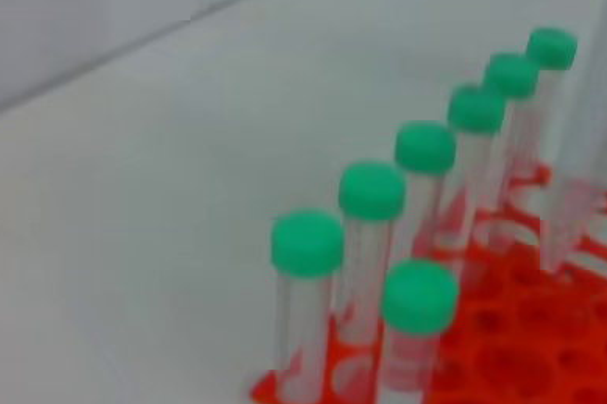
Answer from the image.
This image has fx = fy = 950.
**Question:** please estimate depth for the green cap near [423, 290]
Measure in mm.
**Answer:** about 252 mm

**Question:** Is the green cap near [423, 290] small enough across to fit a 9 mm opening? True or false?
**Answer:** false

